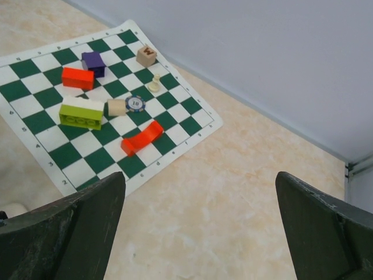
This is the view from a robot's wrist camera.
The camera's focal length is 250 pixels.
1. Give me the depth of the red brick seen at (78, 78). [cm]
46.9 centimetres
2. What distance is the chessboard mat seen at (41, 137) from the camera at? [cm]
42.1 centimetres
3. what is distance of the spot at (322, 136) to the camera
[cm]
62.1 centimetres
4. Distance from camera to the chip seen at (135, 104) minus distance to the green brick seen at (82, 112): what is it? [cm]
7.4 centimetres
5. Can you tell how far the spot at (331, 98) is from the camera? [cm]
53.6 centimetres
